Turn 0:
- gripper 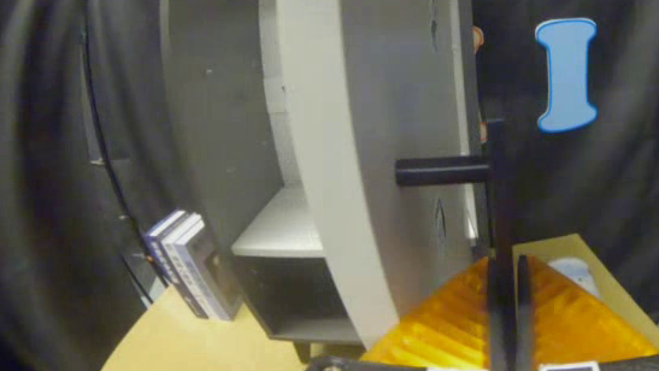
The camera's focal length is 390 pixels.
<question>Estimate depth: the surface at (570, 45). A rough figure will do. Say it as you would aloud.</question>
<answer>twenty-seven inches</answer>
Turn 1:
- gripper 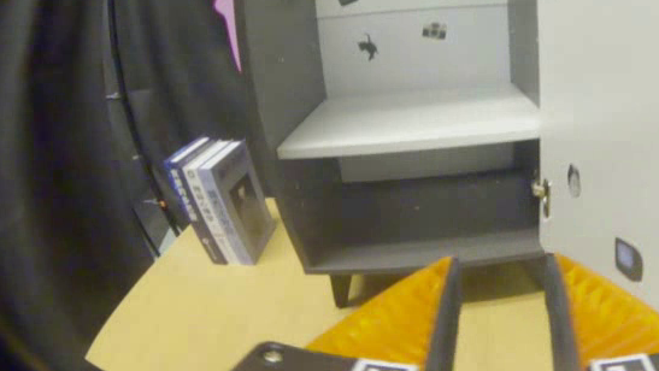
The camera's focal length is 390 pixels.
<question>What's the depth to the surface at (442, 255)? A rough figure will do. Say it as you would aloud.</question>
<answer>twenty-two inches</answer>
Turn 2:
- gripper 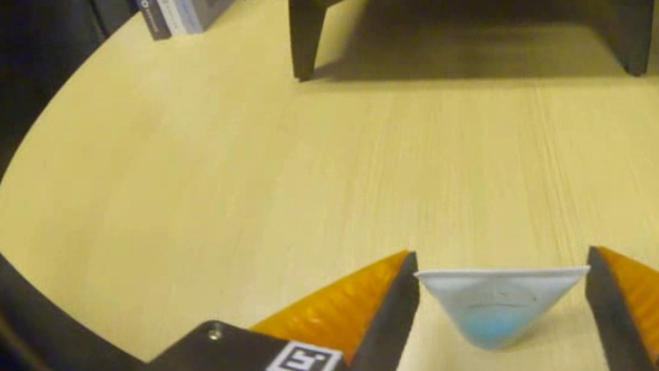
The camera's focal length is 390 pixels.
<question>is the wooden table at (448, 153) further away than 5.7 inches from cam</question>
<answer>yep</answer>
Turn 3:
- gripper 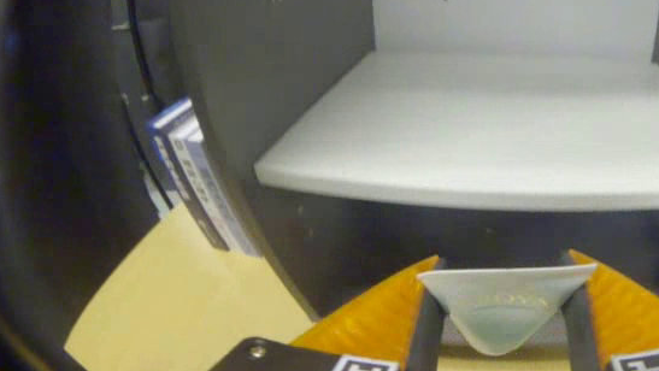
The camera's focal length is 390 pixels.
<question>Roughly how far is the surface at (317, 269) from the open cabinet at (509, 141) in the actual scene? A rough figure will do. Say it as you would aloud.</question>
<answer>nine inches</answer>
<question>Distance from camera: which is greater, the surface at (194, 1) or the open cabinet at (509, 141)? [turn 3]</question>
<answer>the open cabinet at (509, 141)</answer>
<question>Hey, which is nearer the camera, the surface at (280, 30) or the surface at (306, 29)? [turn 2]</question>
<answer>the surface at (306, 29)</answer>
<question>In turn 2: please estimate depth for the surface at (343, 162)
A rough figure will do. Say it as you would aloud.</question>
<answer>twelve inches</answer>
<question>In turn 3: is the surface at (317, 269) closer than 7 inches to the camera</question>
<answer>nope</answer>
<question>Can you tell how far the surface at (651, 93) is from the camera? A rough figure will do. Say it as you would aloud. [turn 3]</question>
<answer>ten inches</answer>
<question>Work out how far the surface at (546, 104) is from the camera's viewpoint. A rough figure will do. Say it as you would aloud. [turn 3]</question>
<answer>eleven inches</answer>
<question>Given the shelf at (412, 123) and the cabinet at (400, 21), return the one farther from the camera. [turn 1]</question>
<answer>the cabinet</answer>
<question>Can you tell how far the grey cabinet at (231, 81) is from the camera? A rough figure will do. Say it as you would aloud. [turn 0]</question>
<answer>twenty-four inches</answer>
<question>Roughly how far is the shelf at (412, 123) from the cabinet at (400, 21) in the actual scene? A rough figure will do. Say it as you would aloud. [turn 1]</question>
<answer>ten inches</answer>
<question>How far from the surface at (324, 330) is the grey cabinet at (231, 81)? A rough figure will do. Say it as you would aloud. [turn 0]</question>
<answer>nineteen inches</answer>
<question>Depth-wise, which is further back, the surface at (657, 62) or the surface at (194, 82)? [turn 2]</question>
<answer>the surface at (194, 82)</answer>
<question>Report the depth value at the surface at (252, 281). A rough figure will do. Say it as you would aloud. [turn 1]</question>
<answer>thirty inches</answer>
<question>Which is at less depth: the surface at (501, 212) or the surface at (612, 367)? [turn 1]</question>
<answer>the surface at (612, 367)</answer>
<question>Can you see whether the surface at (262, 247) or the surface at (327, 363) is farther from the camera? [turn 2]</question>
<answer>the surface at (262, 247)</answer>
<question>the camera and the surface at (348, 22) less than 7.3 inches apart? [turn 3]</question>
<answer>nope</answer>
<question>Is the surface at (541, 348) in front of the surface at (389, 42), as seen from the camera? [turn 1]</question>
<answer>yep</answer>
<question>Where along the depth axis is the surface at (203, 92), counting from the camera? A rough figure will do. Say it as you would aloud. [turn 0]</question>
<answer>twenty-one inches</answer>
